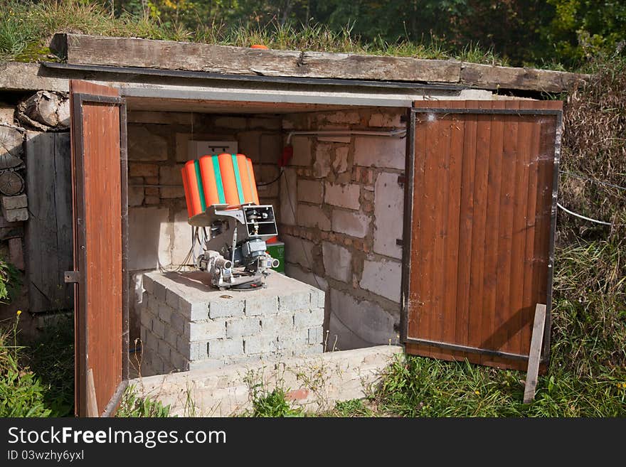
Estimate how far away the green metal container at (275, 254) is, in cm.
772.7
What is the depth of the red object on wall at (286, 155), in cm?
766.0
